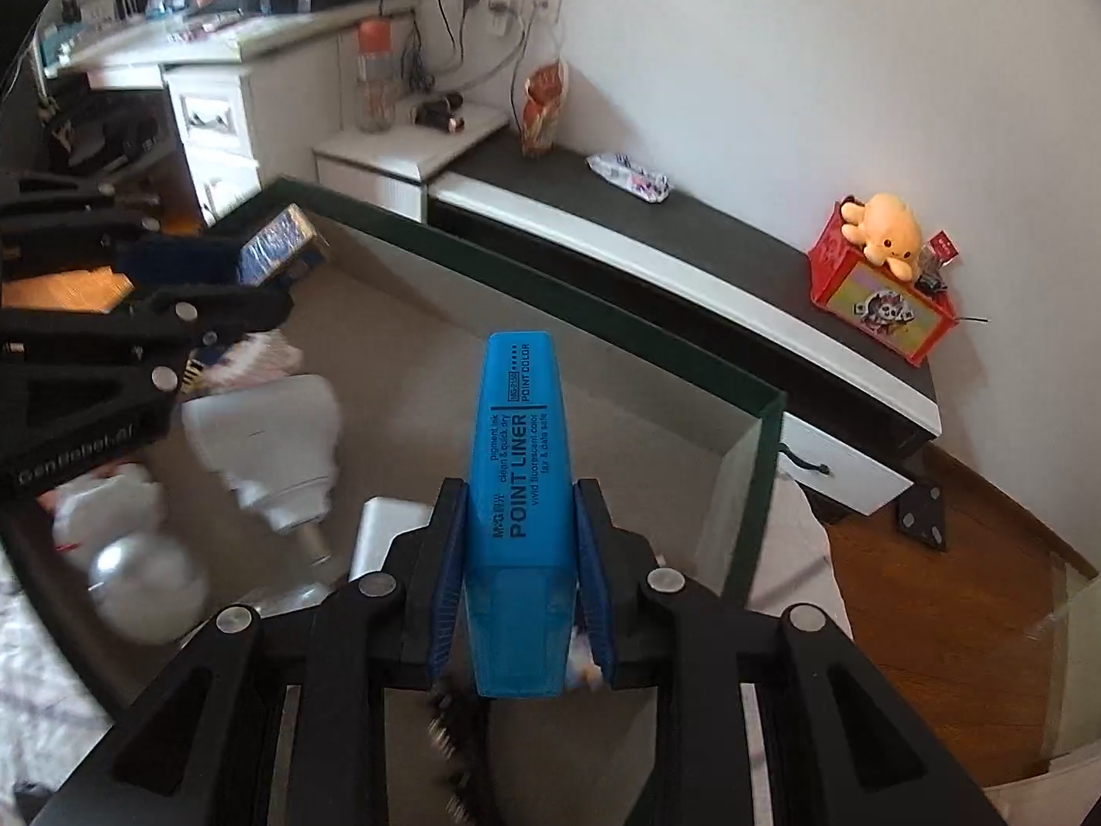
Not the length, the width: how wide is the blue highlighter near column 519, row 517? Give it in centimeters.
Just about 2.4 centimeters.
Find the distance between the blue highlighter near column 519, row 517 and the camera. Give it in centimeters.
The blue highlighter near column 519, row 517 sits about 10.4 centimeters away.
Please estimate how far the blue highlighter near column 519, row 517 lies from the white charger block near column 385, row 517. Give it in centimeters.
That's roughly 5.9 centimeters.
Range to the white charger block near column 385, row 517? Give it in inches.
The camera is 5.6 inches from the white charger block near column 385, row 517.
